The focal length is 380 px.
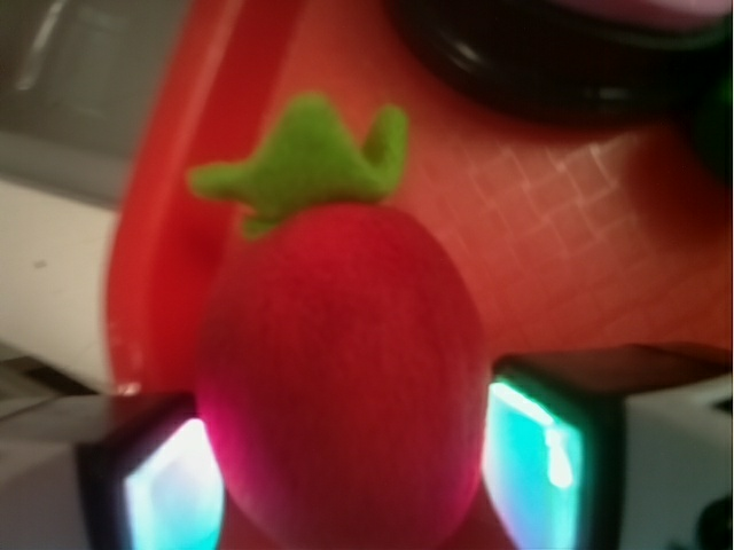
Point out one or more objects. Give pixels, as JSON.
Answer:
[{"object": "plush strawberry", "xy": [345, 367]}]

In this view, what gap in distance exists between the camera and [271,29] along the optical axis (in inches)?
3.27

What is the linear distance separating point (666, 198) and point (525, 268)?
3.4 centimetres

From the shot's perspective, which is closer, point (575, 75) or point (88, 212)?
point (575, 75)

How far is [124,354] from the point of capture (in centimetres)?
7.5

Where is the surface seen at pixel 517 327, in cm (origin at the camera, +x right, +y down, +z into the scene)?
(3.6, 1.0, 7.9)

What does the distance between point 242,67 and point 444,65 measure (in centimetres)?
4.3

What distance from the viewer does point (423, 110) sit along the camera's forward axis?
8.3 centimetres

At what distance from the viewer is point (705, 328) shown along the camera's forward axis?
0.241 feet

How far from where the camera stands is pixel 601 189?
0.077 m

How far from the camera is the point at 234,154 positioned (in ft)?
0.279

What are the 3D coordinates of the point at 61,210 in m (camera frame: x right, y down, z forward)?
(-0.074, -0.018, 0.093)

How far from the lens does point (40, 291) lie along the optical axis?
0.306 ft

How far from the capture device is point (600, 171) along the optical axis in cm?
7.7

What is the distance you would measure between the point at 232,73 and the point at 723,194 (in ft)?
0.360

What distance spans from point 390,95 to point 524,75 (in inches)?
1.11
